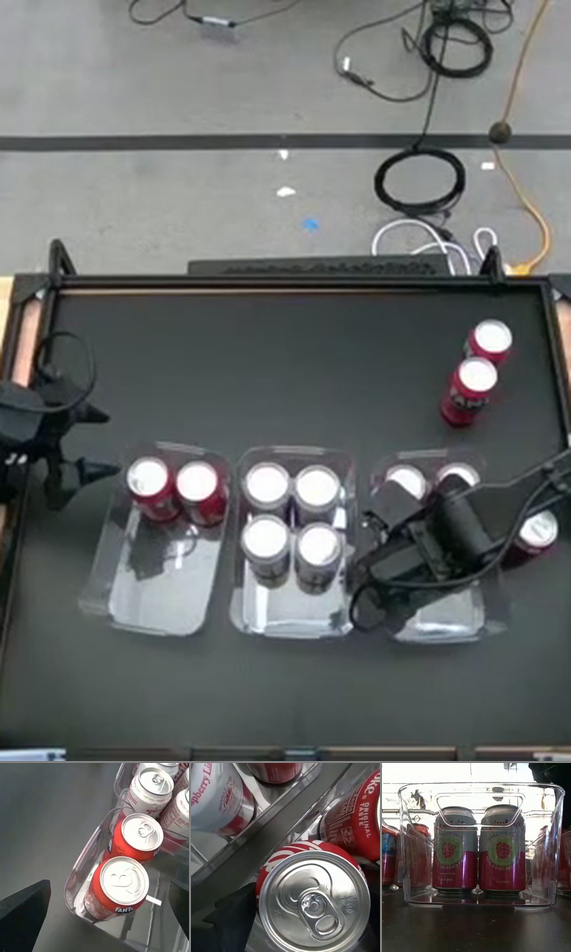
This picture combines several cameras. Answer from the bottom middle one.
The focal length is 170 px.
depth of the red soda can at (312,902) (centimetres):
8.1
